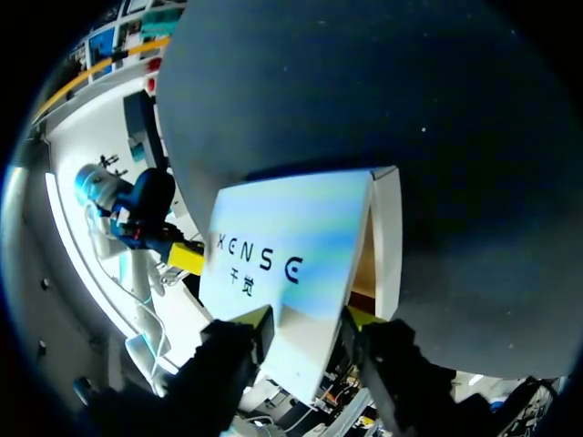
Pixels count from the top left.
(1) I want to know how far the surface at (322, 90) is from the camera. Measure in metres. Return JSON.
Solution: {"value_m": 0.113}
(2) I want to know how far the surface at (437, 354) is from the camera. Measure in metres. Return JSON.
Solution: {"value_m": 0.163}
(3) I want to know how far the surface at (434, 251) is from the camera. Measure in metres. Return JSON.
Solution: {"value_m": 0.121}
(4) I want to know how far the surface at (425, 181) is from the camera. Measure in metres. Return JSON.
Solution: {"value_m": 0.102}
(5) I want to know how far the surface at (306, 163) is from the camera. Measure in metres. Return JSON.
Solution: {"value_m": 0.162}
